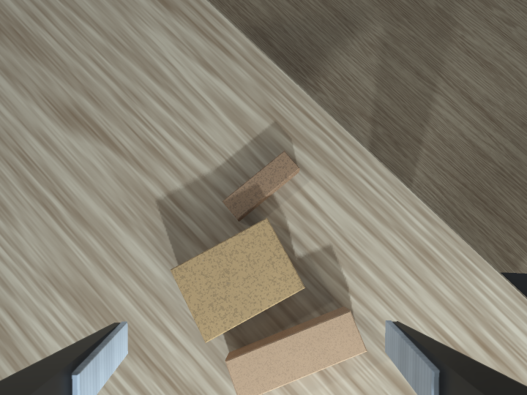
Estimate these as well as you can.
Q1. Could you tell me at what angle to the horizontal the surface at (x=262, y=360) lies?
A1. Around 0 deg.

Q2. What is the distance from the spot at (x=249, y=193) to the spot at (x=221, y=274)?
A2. Around 7.2 centimeters.

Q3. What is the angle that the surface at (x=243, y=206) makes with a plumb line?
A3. Around 90 deg.

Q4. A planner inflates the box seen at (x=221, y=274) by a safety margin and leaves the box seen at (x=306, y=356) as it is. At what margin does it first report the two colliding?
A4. Around 1.9 centimeters.

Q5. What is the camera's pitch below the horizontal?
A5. Around 80 deg.

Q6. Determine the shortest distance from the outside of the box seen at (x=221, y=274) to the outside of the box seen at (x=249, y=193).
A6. Around 1.2 centimeters.

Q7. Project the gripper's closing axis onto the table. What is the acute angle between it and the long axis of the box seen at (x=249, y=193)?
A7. Around 40 deg.

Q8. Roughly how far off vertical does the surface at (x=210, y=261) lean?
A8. Around 90 deg.

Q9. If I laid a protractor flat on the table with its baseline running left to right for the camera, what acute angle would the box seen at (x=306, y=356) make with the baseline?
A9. Around 21 deg.

